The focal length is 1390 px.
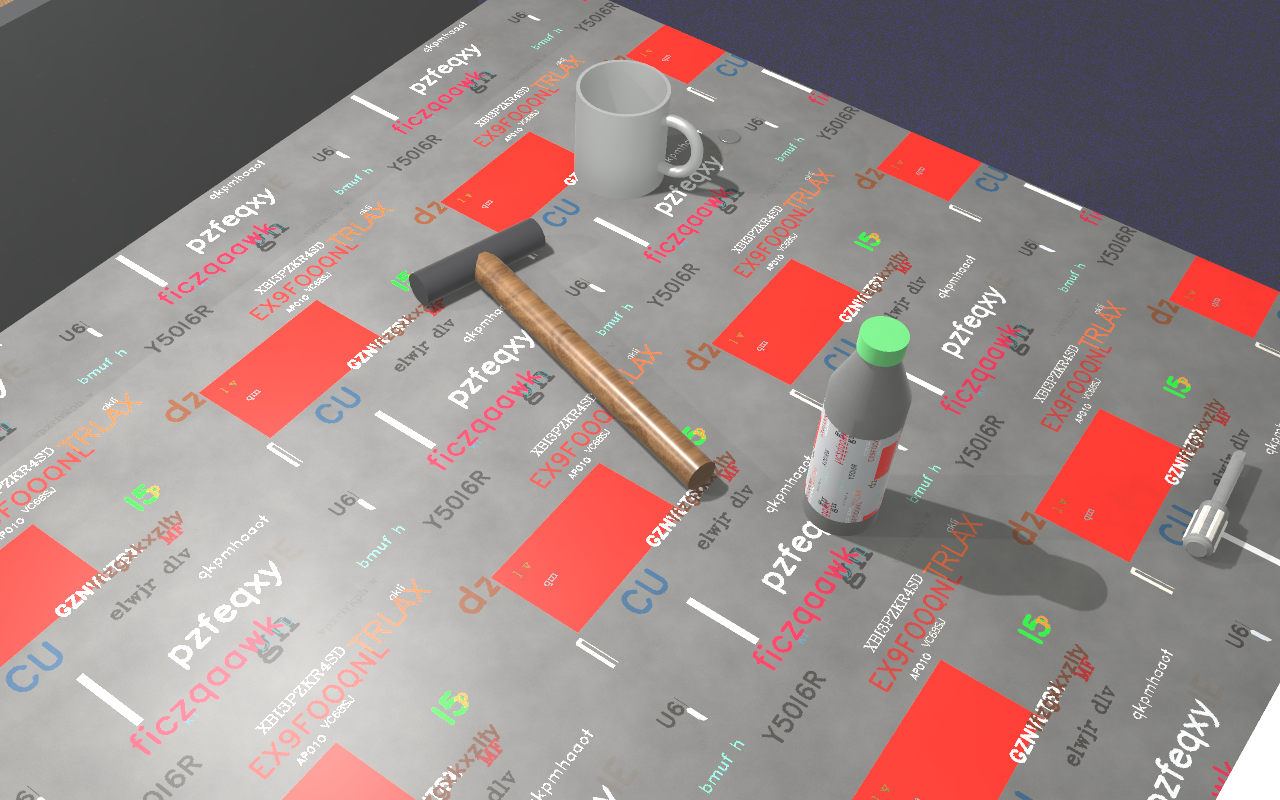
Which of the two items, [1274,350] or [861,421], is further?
[1274,350]

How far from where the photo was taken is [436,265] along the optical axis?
1.060 meters

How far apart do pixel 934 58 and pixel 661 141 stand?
1.513 metres

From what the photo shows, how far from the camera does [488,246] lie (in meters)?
1.077

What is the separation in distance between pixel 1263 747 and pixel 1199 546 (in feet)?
1.490

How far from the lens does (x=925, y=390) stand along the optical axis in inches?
40.82

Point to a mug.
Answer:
[627,140]

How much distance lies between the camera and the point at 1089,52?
2.547 meters

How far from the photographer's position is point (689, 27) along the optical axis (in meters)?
2.531

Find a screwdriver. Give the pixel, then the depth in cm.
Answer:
(1213, 512), 94.8 cm

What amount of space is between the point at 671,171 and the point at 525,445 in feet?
0.988

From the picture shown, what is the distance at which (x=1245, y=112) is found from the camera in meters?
2.449

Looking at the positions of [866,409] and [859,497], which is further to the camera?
[859,497]

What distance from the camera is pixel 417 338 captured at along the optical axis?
1.044m

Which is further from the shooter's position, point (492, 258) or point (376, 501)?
point (492, 258)

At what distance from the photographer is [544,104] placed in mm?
1245

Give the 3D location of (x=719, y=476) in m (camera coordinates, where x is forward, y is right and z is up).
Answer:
(0.972, 0.055, -0.053)

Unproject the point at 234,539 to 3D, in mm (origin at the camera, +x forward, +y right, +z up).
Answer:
(914, -266, -91)

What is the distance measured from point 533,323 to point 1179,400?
1.595ft
